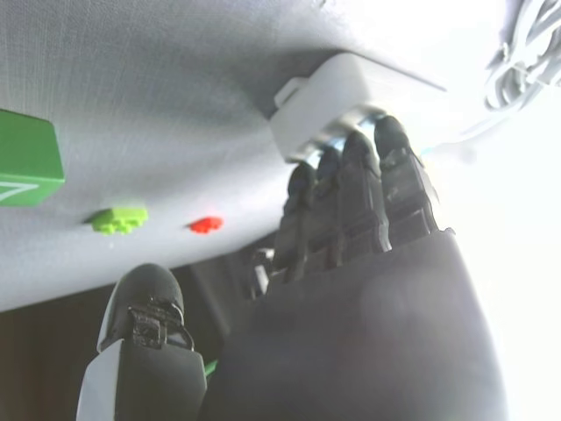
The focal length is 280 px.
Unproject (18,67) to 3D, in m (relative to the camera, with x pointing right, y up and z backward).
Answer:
(-0.095, 0.051, -0.093)

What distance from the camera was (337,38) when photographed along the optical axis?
0.450 ft

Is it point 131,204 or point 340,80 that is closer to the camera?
point 340,80

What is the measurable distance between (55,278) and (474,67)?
0.546 metres

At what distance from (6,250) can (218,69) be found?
0.258 m

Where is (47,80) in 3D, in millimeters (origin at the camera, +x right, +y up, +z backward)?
(-92, 51, -102)

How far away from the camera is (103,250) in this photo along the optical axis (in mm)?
343

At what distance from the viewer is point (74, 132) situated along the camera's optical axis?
0.134 metres

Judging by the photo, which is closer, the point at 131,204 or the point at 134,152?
the point at 134,152

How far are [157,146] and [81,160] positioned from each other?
4.0 cm

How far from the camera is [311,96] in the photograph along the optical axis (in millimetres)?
155

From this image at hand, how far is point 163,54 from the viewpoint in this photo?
0.111 meters

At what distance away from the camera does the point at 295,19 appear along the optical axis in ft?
0.389

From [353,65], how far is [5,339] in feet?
2.266

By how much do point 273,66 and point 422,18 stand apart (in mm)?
81

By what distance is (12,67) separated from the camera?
0.302 ft

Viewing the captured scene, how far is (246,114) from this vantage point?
0.173m

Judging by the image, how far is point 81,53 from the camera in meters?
0.098

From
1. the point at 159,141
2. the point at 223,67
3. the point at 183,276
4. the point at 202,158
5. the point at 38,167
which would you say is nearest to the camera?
the point at 38,167

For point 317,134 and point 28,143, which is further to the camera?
point 317,134

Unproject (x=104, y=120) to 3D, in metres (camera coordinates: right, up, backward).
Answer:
(-0.091, 0.047, -0.134)

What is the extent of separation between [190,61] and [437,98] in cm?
18.9

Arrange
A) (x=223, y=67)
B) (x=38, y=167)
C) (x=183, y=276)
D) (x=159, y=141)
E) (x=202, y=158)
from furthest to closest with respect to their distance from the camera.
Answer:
(x=183, y=276)
(x=202, y=158)
(x=159, y=141)
(x=223, y=67)
(x=38, y=167)
